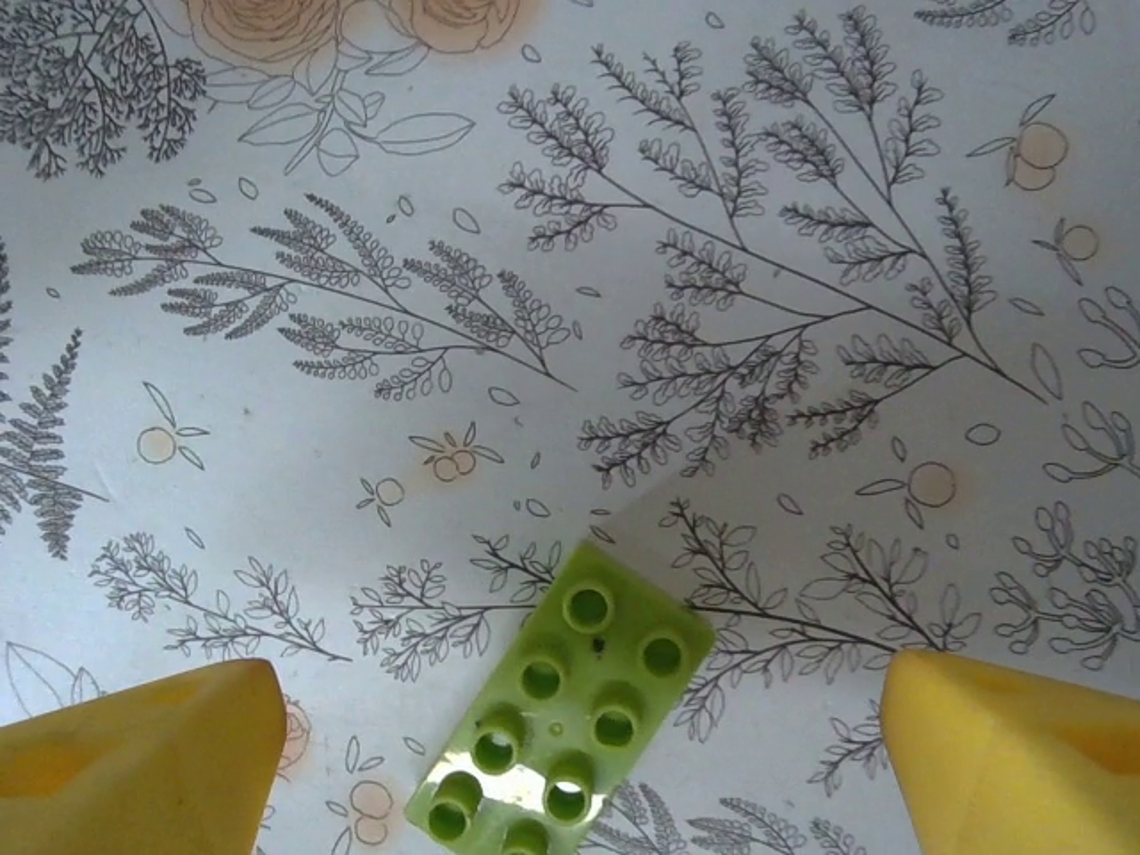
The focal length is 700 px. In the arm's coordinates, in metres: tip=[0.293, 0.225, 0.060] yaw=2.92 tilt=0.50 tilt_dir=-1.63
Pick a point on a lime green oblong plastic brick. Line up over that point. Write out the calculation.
Lime green oblong plastic brick: at (608, 651)
Going straight down, the gripper lands at: (597, 630)
Offset right in the picture ~ 0.002 m
Offset up in the picture ~ -0.005 m
Picture right, in the arm's axes = (cos(yaw), sin(yaw)) = (cos(2.92), sin(2.92)) = (-0.976, 0.220)
Picture up, in the arm's axes = (-sin(yaw), cos(yaw)) = (-0.220, -0.976)
Move = offset right * picture right + offset up * picture up = 0.002 * (-0.976, 0.220) + (-0.005) * (-0.220, -0.976) = (-0.001, 0.005) m
Target = tip + move = (0.293, 0.225) + (-0.001, 0.005) = (0.292, 0.230) m
Distance to move = sqrt((-0.001)**2 + 0.005**2) = 0.005 m
Lined up already (within 0.02 m)? 0.005 < 0.02, so yes
